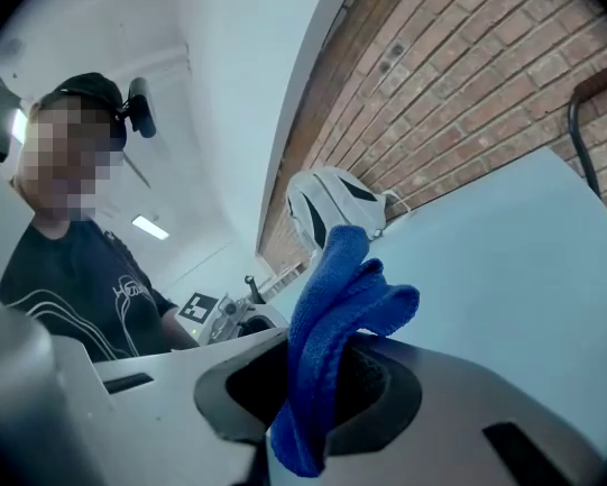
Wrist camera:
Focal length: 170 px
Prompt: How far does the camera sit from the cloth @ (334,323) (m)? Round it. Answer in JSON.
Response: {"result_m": 0.08}

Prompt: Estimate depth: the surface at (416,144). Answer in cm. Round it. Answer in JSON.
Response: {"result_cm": 45}

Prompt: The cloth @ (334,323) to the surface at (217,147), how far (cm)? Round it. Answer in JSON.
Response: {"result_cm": 206}

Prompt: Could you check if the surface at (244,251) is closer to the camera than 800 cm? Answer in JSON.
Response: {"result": true}

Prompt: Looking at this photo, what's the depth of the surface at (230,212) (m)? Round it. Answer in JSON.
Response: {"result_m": 3.06}

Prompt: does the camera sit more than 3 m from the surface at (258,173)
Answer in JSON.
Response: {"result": false}

